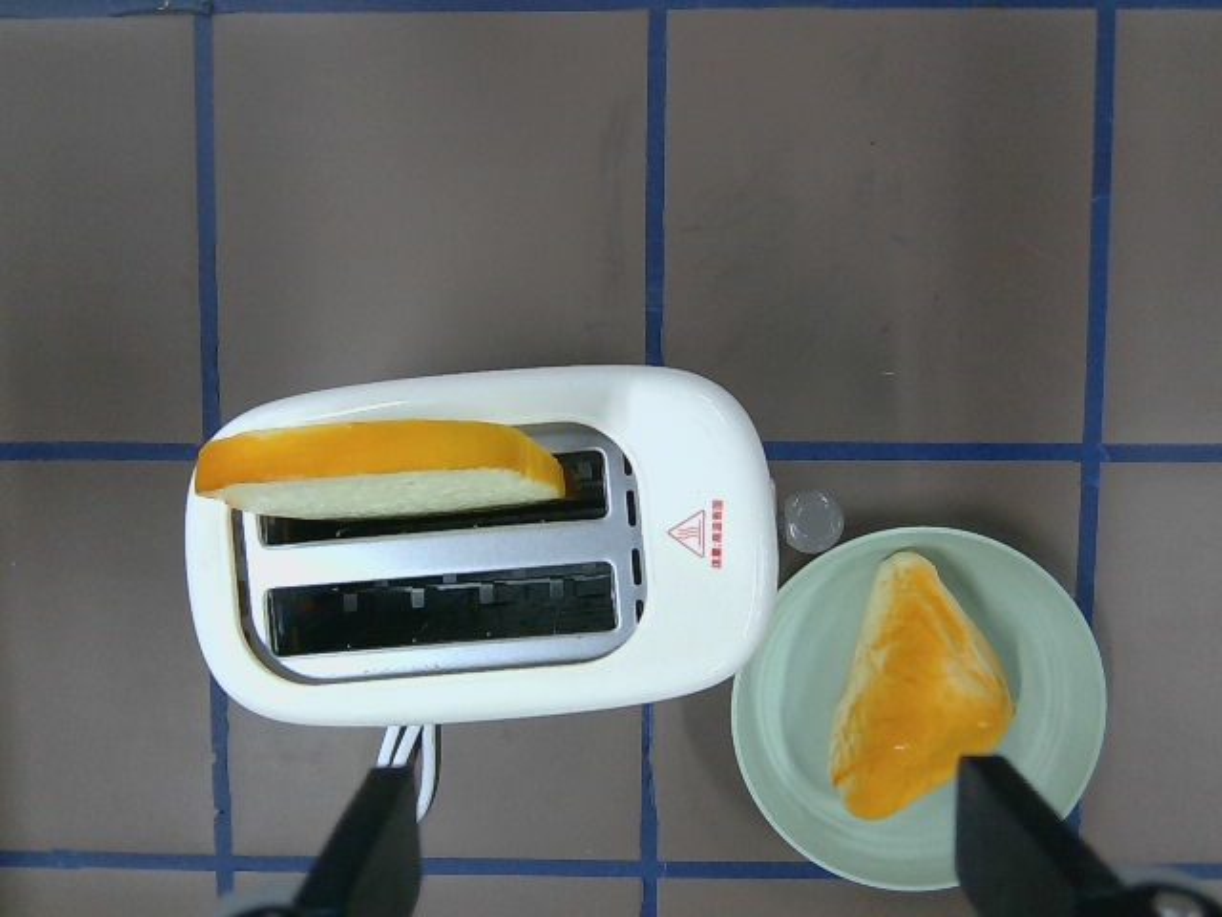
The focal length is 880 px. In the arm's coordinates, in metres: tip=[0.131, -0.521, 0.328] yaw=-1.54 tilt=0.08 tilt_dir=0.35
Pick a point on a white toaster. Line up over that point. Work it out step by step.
White toaster: pixel (692, 646)
Spot straight below the gripper: (661, 609)
Offset right in the picture ≈ 0.011 m
Offset up in the picture ≈ -0.014 m
Picture right, in the arm's axes = (cos(yaw), sin(yaw)) = (cos(-1.54), sin(-1.54)) = (0.031, -1.000)
Picture up, in the arm's axes = (-sin(yaw), cos(yaw)) = (1.000, 0.031)
Move = offset right * picture right + offset up * picture up = 0.011 * (0.031, -1.000) + (-0.014) * (1.000, 0.031) = (-0.014, -0.011) m
New position = tip + move = (0.131, -0.521) + (-0.014, -0.011) = (0.117, -0.532) m
Length of the move = sqrt((-0.014)^2 + (-0.011)^2) = 0.018 m
Lined up already (within 0.02 m)? 0.018 < 0.02, so yes
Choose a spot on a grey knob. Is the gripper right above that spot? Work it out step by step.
Grey knob: pixel (814, 516)
Spot straight below the gripper: (661, 609)
Offset right in the picture ≈ 0.060 m
Offset up in the picture ≈ 0.031 m
Picture right, in the arm's axes = (cos(yaw), sin(yaw)) = (cos(-1.54), sin(-1.54)) = (0.031, -1.000)
Picture up, in the arm's axes = (-sin(yaw), cos(yaw)) = (1.000, 0.031)
Move = offset right * picture right + offset up * picture up = 0.060 * (0.031, -1.000) + 0.031 * (1.000, 0.031) = (0.033, -0.059) m
New position = tip + move = (0.131, -0.521) + (0.033, -0.059) = (0.164, -0.580) m
Length of the move = sqrt(0.033^2 + (-0.059)^2) = 0.068 m
Lined up (within 0.02 m)? 0.068 >= 0.02, so no
